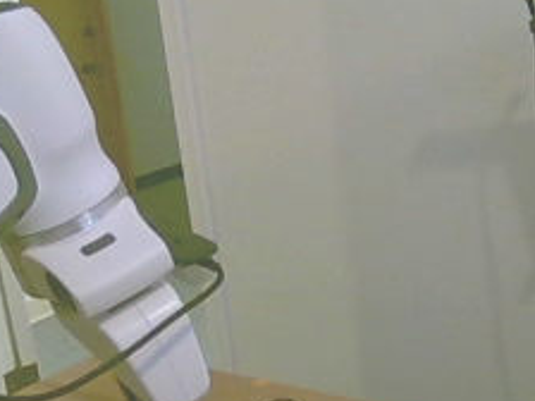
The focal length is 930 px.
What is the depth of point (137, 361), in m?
0.541
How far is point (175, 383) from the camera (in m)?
0.554
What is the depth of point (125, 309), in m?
0.545
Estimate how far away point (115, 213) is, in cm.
57.6
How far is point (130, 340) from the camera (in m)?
0.539
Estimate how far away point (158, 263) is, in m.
0.546
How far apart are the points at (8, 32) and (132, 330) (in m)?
0.183
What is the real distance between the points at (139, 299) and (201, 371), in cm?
5.8
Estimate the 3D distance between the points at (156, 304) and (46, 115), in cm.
12.6
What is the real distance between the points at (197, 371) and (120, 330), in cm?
5.5
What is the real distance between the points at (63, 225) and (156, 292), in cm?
6.9
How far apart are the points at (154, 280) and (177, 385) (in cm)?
6.5
